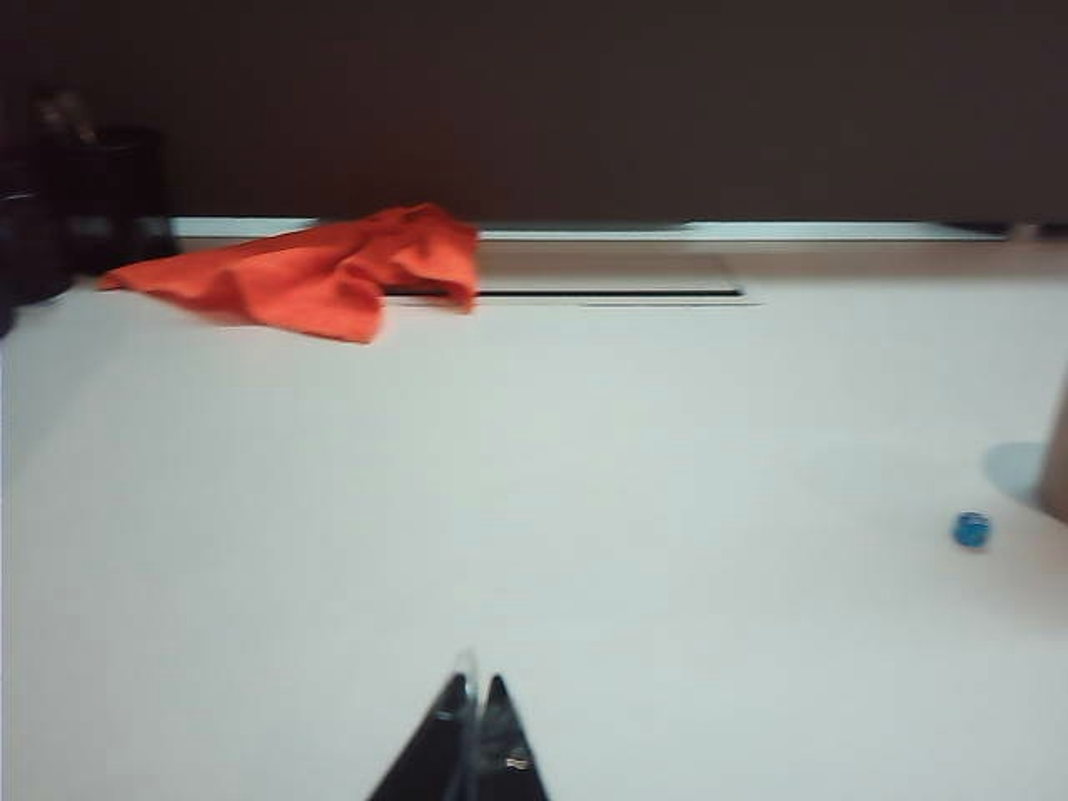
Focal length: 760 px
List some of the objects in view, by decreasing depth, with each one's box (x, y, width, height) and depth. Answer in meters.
black pen holder: [42, 127, 135, 148], 0.578 m
orange cloth: [98, 204, 379, 138], 0.571 m
blue bead: [953, 512, 38, 35], 0.348 m

